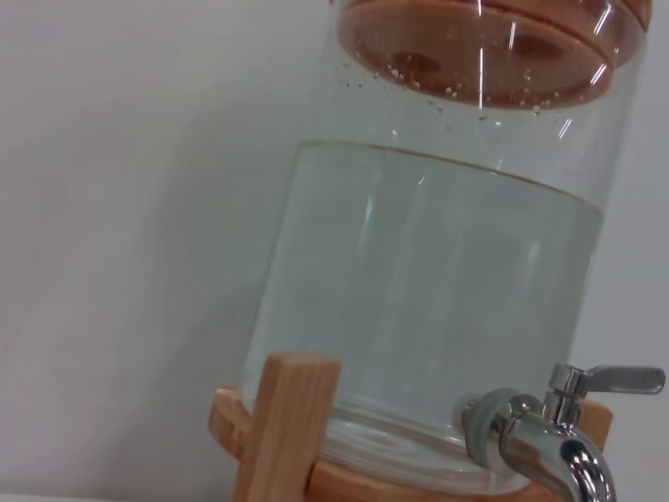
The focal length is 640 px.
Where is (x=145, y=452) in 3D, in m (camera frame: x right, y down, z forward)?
(-0.118, 0.129, 0.417)

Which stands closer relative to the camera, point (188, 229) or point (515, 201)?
point (515, 201)

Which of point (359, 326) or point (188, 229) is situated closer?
point (359, 326)

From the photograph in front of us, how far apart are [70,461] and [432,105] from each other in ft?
1.018

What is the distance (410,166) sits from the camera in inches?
9.97

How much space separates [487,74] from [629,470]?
0.514m

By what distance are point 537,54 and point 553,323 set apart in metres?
0.111

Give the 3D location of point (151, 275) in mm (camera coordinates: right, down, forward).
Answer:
(-112, 14, 405)

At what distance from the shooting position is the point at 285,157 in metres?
0.425

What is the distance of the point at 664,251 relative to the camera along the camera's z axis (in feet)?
2.013

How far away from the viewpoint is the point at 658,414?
63.6cm

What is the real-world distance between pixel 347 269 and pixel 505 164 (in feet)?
0.292

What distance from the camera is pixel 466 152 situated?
277mm

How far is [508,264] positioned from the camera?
0.254 m

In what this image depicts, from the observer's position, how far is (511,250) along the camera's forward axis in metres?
0.253

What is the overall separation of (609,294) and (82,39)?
48.6 cm

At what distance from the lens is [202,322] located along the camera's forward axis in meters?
0.420

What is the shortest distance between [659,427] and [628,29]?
1.636 ft

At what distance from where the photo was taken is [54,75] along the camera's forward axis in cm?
37.6

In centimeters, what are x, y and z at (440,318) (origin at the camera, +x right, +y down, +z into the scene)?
(4.5, 2.6, 25.4)

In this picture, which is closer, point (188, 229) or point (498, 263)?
point (498, 263)
